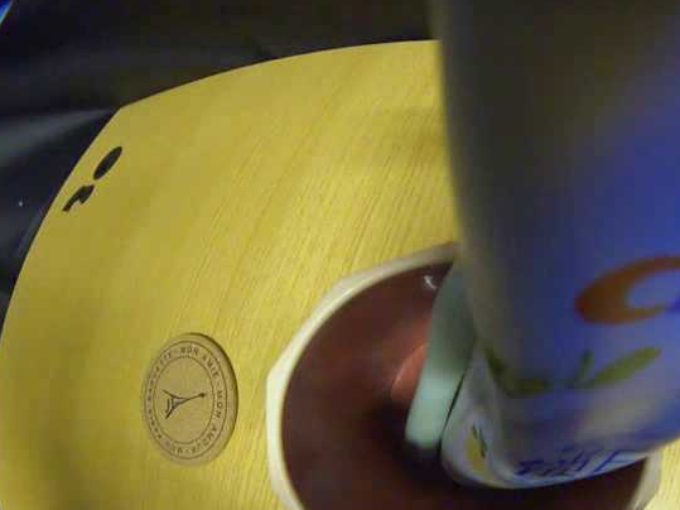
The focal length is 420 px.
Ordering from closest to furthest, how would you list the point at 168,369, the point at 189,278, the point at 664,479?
the point at 664,479 < the point at 168,369 < the point at 189,278

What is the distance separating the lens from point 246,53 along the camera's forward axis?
38.9 centimetres

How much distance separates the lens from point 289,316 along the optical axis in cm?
23.4

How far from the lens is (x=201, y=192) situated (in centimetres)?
32.9

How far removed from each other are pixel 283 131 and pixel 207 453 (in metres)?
0.270

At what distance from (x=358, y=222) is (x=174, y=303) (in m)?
0.151

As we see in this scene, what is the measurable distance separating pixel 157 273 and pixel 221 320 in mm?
95

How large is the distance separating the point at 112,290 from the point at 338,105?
0.262 m

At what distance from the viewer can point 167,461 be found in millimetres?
230

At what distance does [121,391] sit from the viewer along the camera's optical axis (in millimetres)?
275

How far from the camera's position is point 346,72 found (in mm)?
332

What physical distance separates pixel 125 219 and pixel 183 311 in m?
0.171

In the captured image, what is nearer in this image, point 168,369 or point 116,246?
point 168,369

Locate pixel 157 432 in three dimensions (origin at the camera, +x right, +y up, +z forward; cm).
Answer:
(-13.9, -12.9, 24.2)

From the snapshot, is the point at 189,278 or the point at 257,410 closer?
the point at 257,410

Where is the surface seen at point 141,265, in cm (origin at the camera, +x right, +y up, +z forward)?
(-17.4, -0.3, 32.3)

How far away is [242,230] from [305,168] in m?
0.065

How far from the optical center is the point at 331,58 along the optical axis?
1.165ft

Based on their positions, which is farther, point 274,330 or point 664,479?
point 274,330

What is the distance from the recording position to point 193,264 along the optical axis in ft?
0.956

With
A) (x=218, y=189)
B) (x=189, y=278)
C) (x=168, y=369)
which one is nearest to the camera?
(x=168, y=369)

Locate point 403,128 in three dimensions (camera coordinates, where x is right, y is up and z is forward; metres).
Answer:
(0.038, 0.101, 0.270)

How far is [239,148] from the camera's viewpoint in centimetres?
33.6
